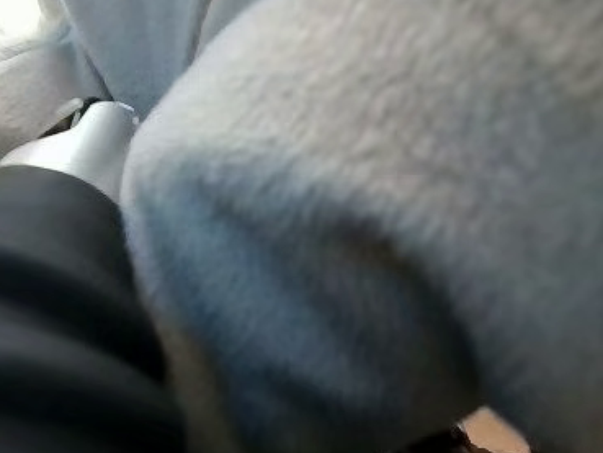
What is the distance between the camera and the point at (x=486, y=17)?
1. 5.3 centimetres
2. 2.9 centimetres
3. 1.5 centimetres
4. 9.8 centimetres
1
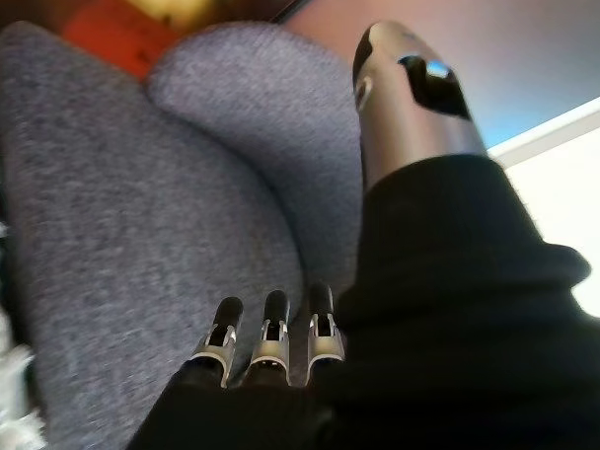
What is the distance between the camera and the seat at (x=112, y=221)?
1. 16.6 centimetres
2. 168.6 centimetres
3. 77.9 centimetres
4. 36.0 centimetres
4
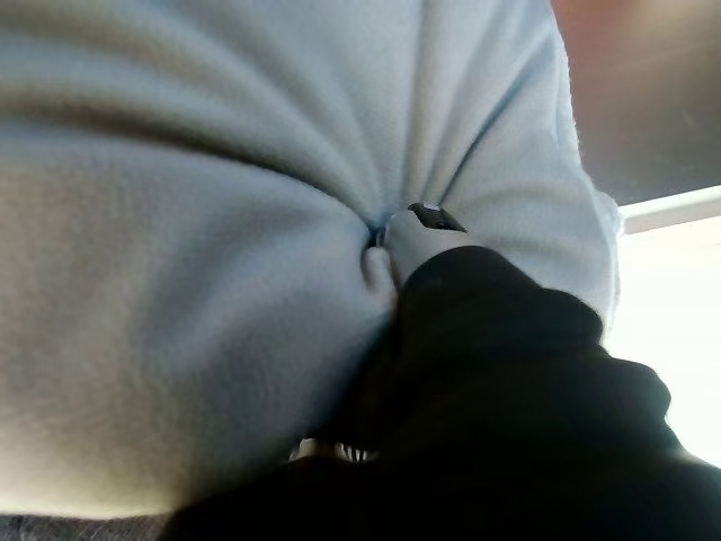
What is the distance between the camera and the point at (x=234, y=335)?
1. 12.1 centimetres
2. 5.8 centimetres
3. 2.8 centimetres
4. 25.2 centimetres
2
